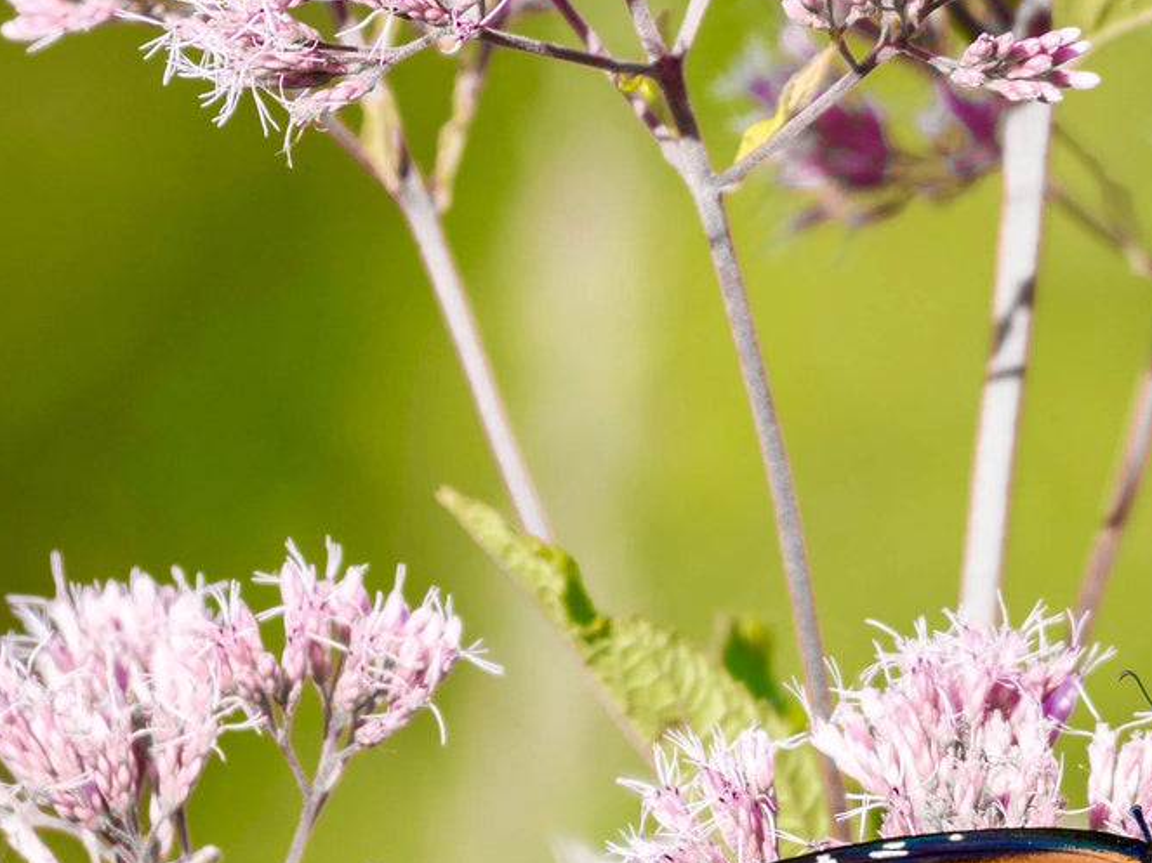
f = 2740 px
* **the pink flower cluster at column 902, row 768 z distance from camera:** 24.3 centimetres
* **distance between the green leaf at column 645, row 660 and the pink flower cluster at column 902, row 768:** 2.6 centimetres
